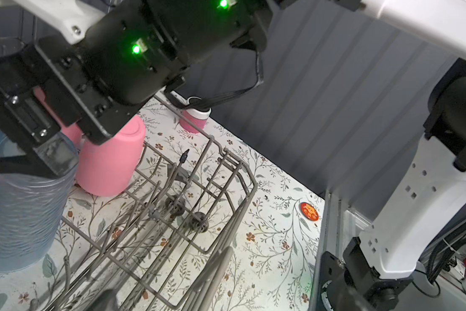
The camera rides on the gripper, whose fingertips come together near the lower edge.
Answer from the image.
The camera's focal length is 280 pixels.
- Lateral offset, tool tip to the dish rack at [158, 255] (cm)?
= left: 9.7
- Along the gripper's pointing direction, how far is the fingertip plane from the dish rack (cm)?
= 23.9
